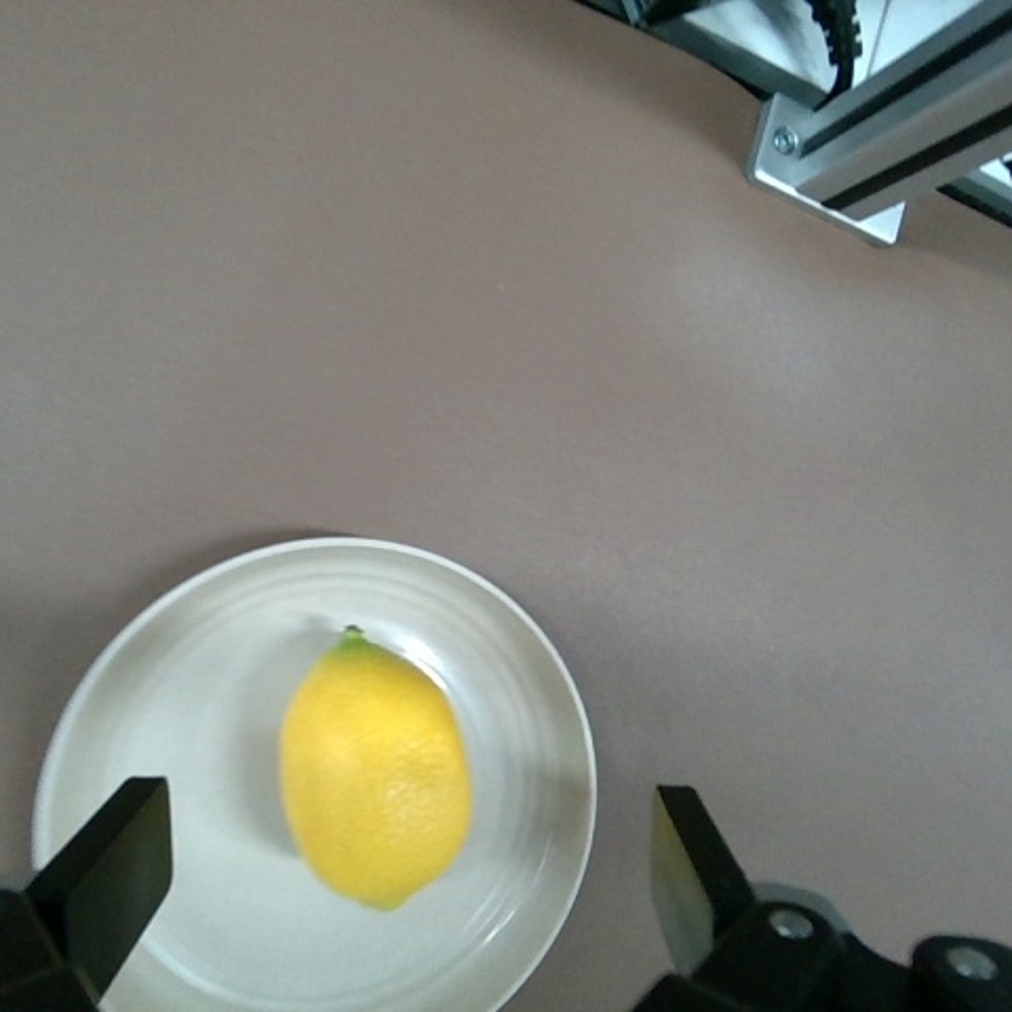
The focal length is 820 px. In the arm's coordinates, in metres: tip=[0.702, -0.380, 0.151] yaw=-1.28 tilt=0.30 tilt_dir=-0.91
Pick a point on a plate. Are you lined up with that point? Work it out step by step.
Plate: pixel (184, 701)
Going straight down, the gripper lands at: (346, 720)
Error right in the image ≈ -0.050 m
Error up in the image ≈ -0.001 m
Image right, in the arm's axes = (cos(yaw), sin(yaw)) = (cos(-1.28), sin(-1.28)) = (0.287, -0.958)
Image up, in the arm's axes = (-sin(yaw), cos(yaw)) = (0.958, 0.287)
Move = error right × image right + error up × image up = -0.050 × (0.287, -0.958) + (-0.001) × (0.958, 0.287) = (-0.015, 0.048) m
Goal = tip + move = (0.702, -0.380) + (-0.015, 0.048) = (0.687, -0.332) m
Length of the move = √((-0.015)² + 0.048²) = 0.050 m
Lined up (within 0.02 m)? 0.050 ≥ 0.02, so no
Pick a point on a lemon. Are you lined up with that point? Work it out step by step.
Lemon: pixel (376, 781)
Going straight down, the gripper lands at: (346, 720)
Error right in the image ≈ 0.008 m
Error up in the image ≈ -0.018 m
Image right, in the arm's axes = (cos(yaw), sin(yaw)) = (cos(-1.28), sin(-1.28)) = (0.287, -0.958)
Image up, in the arm's axes = (-sin(yaw), cos(yaw)) = (0.958, 0.287)
Move = error right × image right + error up × image up = 0.008 × (0.287, -0.958) + (-0.018) × (0.958, 0.287) = (-0.015, -0.013) m
Goal = tip + move = (0.702, -0.380) + (-0.015, -0.013) = (0.687, -0.393) m
Length of the move = √((-0.015)² + (-0.013)²) = 0.01985 m
Lined up (within 0.02 m)? 0.01985 < 0.02, so yes
